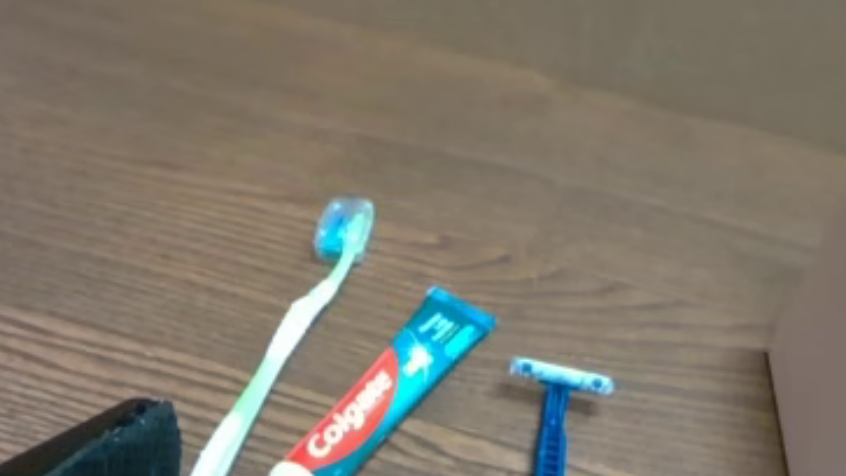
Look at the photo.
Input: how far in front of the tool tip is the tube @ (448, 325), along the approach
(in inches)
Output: I'd say 8.0 in.
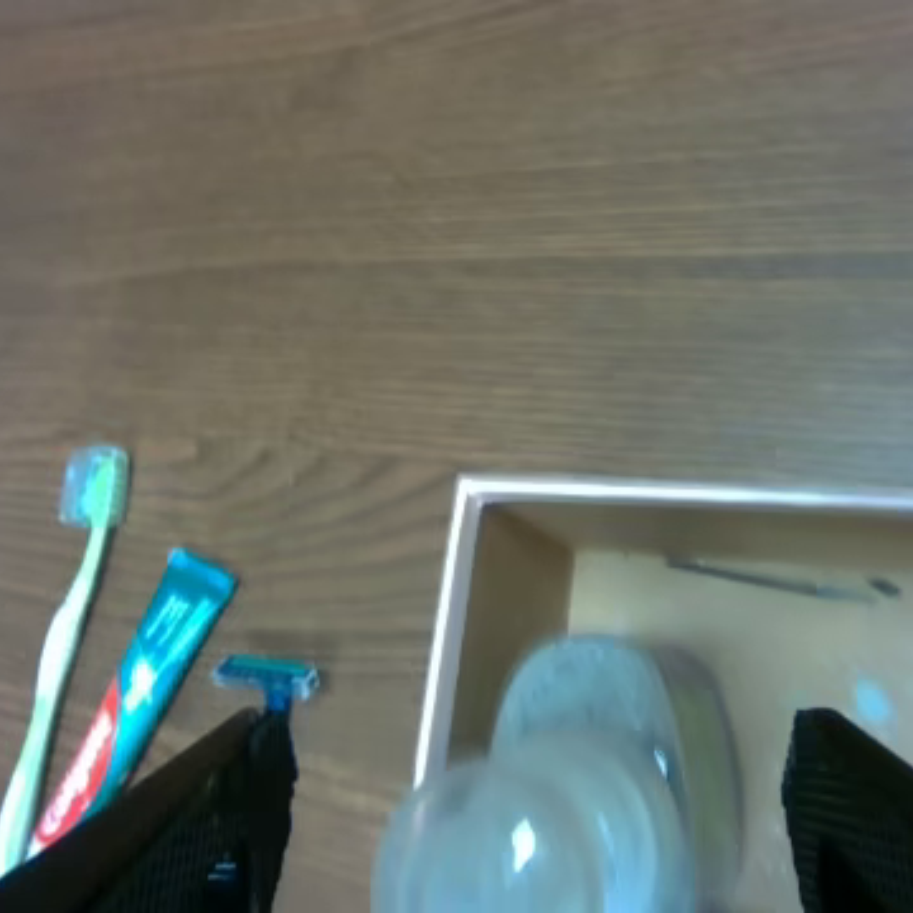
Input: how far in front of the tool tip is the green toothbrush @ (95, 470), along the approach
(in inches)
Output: I'd say 10.5 in.
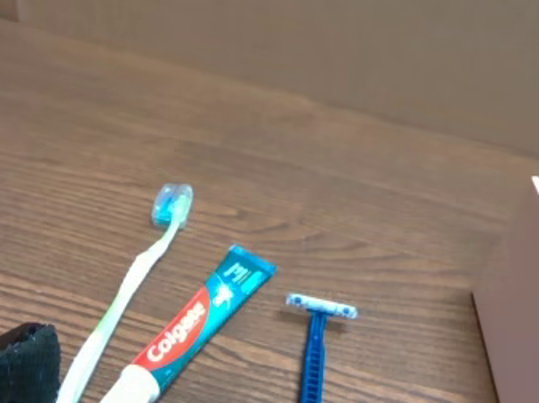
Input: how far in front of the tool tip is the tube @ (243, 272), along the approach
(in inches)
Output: I'd say 8.0 in.
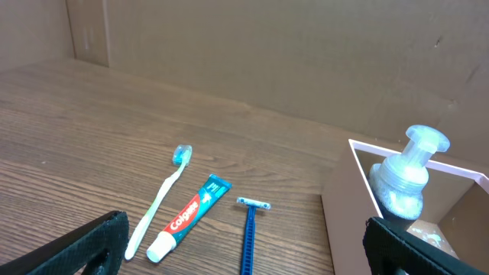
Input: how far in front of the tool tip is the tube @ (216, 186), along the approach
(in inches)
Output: I'd say 8.0 in.
